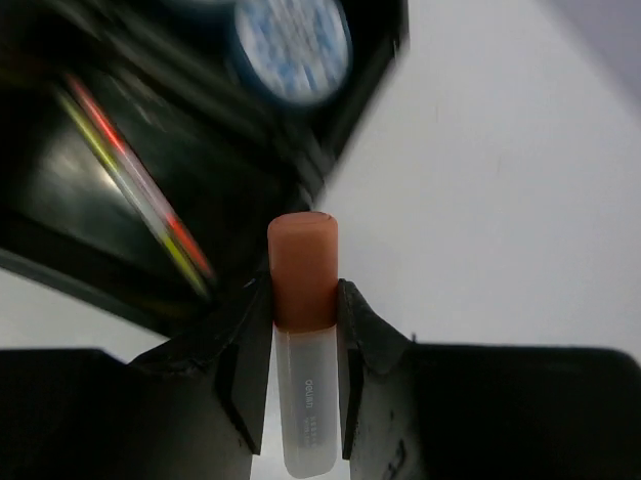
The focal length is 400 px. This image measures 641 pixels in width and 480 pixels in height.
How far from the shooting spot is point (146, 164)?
10.00 inches

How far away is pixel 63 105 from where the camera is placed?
233 millimetres

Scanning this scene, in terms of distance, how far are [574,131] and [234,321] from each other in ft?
1.348

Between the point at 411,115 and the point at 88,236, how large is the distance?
0.248 metres

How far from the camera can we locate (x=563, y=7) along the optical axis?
36.3 centimetres

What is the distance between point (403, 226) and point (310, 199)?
0.340 feet

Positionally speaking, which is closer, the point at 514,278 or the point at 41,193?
the point at 41,193

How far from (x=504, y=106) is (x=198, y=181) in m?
0.269

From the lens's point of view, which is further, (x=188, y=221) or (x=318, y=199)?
(x=318, y=199)

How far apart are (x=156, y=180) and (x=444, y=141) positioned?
0.227 metres

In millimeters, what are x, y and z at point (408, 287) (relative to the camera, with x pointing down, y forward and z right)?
(40, 339, 74)

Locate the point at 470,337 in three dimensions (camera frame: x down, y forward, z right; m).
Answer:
(0.090, 0.368, 0.138)

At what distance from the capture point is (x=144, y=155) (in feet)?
0.829

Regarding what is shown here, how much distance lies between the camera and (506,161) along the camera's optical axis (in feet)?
1.179

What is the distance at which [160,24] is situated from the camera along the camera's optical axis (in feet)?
0.620

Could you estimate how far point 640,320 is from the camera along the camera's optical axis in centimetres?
45.2

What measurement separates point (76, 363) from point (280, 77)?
20.1 cm

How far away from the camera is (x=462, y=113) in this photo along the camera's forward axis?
33.7cm

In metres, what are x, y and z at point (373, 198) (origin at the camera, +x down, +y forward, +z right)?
(-0.033, 0.318, 0.042)

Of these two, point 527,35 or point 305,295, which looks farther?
point 527,35

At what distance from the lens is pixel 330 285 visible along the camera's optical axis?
0.137m

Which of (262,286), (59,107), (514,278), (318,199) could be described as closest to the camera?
(262,286)

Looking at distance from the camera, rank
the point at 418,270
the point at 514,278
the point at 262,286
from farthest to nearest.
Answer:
1. the point at 514,278
2. the point at 418,270
3. the point at 262,286
